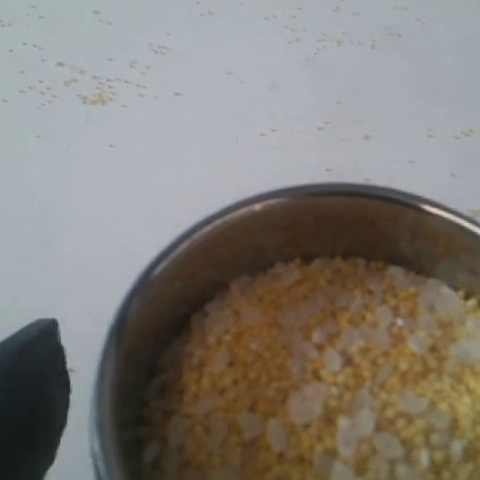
| the cup at (251,217) above/below tool axis (wrist cam) | up 38 mm |
| sideways offset of the cup at (251,217) from fingertips | left 5 mm |
| side offset from the fingertips to the grains at (363,393) | right 12 mm |
| sensor-to-grains at (363,393) distance | 82 mm |
